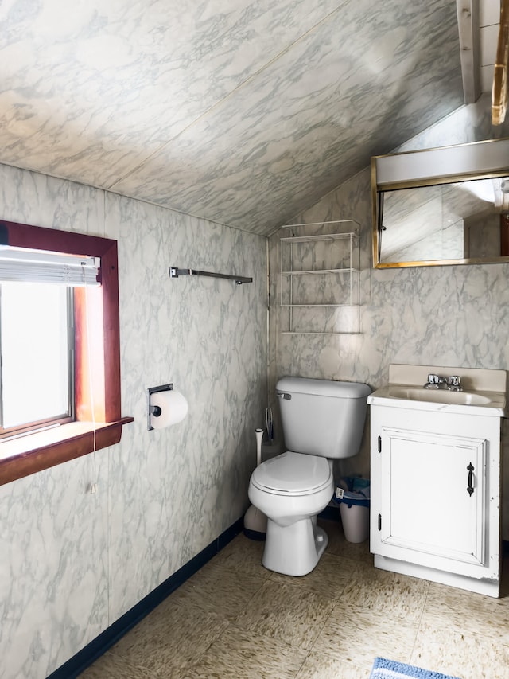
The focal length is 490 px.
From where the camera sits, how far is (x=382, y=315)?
290 cm

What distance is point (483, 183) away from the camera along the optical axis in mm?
2426

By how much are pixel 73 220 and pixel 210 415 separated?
1.25 metres

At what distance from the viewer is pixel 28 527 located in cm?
161

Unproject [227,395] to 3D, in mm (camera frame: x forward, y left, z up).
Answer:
(2760, 149, -311)

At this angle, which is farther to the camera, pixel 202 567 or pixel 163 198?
pixel 202 567

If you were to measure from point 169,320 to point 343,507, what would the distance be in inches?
57.9

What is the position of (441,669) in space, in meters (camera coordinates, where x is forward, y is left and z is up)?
(1.82, -0.69, -1.22)

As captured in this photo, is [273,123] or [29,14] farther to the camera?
[273,123]

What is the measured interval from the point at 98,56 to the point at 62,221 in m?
0.58

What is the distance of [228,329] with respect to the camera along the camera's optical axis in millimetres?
2754

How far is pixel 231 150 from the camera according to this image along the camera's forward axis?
2.06m

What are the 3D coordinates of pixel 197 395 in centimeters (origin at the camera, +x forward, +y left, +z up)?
(248, 29, -28)

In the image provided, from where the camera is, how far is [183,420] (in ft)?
7.79

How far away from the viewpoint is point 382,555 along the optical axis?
2.49 metres

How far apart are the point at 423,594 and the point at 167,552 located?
3.97 ft

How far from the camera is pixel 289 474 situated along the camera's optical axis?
2502 millimetres

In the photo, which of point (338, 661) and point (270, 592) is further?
point (270, 592)

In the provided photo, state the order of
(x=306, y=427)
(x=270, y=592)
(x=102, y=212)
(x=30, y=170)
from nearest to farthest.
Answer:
(x=30, y=170)
(x=102, y=212)
(x=270, y=592)
(x=306, y=427)

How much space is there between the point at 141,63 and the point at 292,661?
2.12 metres

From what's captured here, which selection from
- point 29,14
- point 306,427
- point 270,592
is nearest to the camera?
point 29,14

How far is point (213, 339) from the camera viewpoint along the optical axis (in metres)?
2.61

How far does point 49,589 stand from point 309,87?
2.06 m
